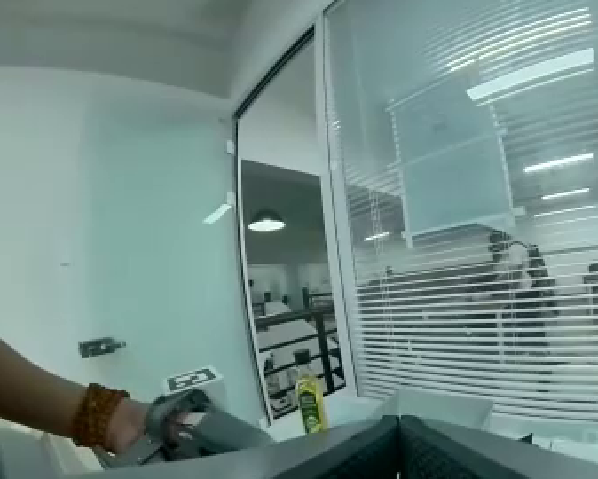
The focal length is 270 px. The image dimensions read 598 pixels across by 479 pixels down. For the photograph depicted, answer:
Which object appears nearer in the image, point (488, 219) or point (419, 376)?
point (488, 219)

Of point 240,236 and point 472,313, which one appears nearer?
point 472,313

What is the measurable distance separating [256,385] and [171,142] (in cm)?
154.3

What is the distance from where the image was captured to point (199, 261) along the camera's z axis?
161.6cm

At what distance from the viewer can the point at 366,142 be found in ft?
2.808

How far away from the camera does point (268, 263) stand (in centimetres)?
209.6

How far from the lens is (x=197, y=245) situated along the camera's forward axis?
5.324ft

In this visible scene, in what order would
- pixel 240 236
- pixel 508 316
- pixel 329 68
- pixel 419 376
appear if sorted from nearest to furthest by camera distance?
pixel 508 316 → pixel 419 376 → pixel 329 68 → pixel 240 236

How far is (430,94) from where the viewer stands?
2.167 feet

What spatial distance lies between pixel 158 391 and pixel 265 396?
2.095 feet

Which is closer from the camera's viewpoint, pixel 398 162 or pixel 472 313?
pixel 472 313

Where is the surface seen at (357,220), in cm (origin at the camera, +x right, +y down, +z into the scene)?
(18.8, -6.4, 87.8)

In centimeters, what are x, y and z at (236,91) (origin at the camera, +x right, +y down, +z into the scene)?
(-44.4, -96.3, 177.9)

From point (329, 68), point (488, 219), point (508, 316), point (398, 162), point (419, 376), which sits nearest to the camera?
point (508, 316)

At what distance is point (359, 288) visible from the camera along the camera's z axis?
0.862 m

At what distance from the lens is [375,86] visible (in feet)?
2.730

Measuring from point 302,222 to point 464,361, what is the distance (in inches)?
75.36

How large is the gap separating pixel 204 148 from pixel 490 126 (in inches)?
63.38

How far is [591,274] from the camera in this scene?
0.314 m

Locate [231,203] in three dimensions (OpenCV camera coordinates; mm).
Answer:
(-421, -227, 1766)

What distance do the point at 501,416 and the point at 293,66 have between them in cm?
177.7

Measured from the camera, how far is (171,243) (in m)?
1.554

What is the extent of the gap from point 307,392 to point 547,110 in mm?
799
